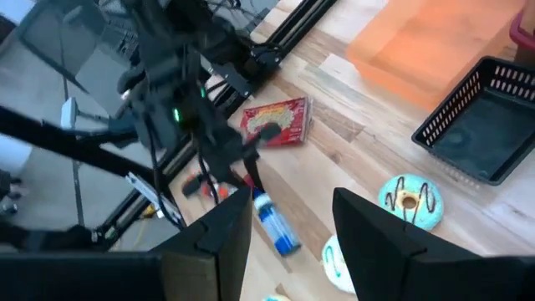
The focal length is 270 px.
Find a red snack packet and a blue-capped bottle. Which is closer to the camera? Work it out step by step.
Red snack packet: at (287, 113), depth ≈ 57.1 cm
Blue-capped bottle: at (276, 225), depth ≈ 44.3 cm
Depths: 44.3 < 57.1
Closer: blue-capped bottle
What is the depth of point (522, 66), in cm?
34.7
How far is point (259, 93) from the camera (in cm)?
66.3
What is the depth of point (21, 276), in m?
0.04
